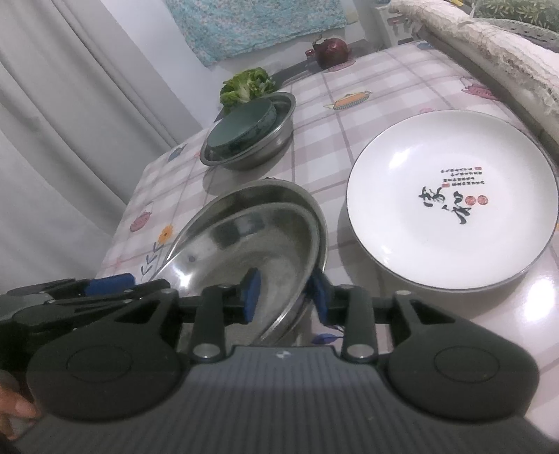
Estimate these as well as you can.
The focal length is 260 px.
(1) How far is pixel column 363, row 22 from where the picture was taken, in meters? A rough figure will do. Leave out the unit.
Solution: 1.56
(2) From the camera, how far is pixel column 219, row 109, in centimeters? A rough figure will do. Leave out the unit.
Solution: 204
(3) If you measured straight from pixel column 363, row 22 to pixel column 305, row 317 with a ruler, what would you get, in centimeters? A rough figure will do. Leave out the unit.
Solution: 217
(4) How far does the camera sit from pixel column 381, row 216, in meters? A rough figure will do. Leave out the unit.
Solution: 0.20
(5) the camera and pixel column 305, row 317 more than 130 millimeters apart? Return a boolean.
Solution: True
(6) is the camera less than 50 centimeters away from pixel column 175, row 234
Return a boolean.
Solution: True
